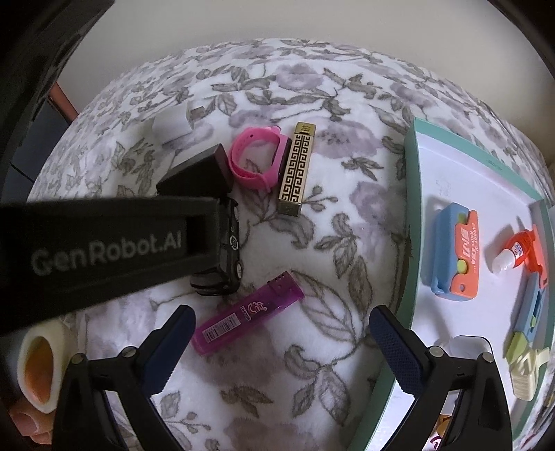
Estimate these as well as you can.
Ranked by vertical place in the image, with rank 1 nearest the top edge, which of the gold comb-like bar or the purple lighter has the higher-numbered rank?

the purple lighter

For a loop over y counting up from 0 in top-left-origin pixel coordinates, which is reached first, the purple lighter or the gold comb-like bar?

the gold comb-like bar

